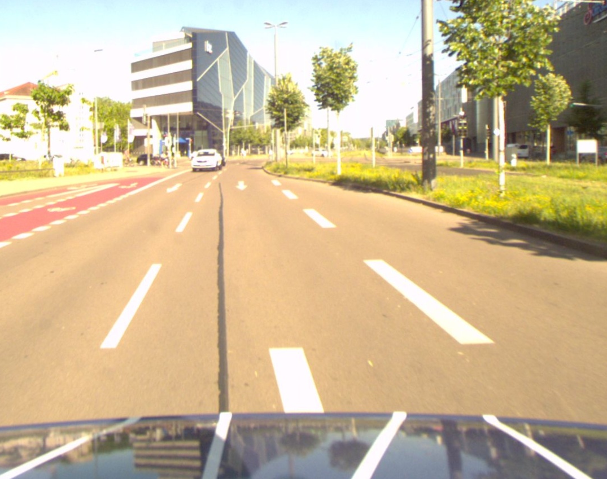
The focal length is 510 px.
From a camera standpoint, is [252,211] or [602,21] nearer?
[252,211]

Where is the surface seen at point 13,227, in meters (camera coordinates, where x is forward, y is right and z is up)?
(11.39, -6.90, 0.24)

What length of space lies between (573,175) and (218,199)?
1801cm

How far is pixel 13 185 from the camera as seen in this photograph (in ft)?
74.2

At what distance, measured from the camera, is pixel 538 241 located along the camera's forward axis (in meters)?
8.69

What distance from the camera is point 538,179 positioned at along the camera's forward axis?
26.5 metres

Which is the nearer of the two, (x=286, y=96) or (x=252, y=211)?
(x=252, y=211)

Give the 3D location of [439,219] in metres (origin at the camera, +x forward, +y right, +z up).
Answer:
(11.89, 2.85, 0.50)

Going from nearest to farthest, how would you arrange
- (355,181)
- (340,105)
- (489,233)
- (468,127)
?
(489,233) → (355,181) → (340,105) → (468,127)

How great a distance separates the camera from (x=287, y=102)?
3307 cm

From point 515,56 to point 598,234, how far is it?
17.1 ft

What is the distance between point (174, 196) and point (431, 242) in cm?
1177

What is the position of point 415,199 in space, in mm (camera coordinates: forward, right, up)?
(14750, 2936, 1170)

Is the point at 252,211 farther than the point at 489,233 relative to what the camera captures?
Yes

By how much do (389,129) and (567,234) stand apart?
70.3m

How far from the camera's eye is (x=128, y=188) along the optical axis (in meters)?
22.8

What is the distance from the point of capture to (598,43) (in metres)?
71.3

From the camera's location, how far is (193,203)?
1603 centimetres

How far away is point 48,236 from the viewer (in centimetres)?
1010

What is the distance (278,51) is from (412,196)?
3143 cm

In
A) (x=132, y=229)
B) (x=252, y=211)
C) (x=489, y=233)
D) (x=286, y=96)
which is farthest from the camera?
(x=286, y=96)

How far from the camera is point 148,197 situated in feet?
59.7

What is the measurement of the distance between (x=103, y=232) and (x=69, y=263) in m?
2.90
